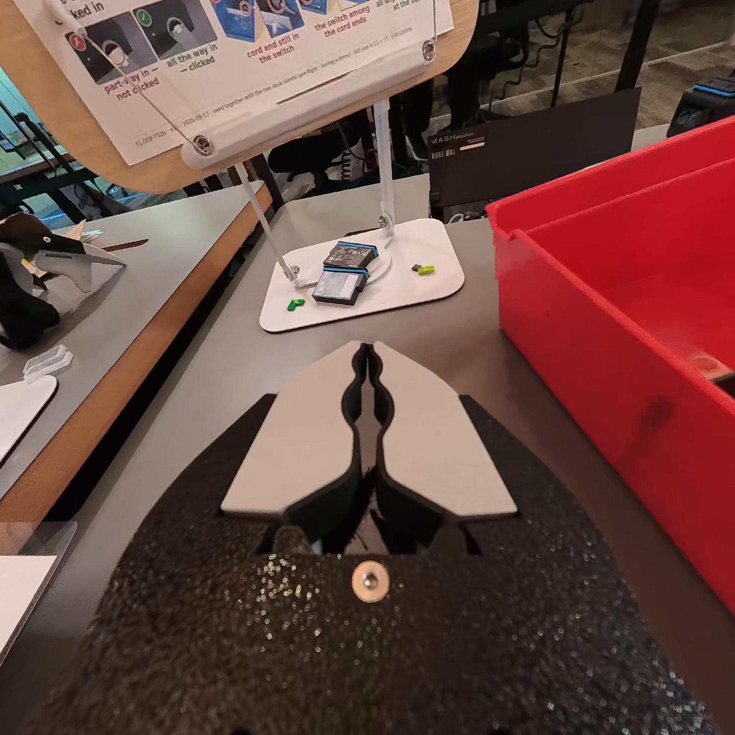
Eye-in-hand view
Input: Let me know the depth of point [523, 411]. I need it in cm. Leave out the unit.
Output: 21.2
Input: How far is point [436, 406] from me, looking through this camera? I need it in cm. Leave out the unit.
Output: 9.1
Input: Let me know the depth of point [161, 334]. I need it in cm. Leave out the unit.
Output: 32.4
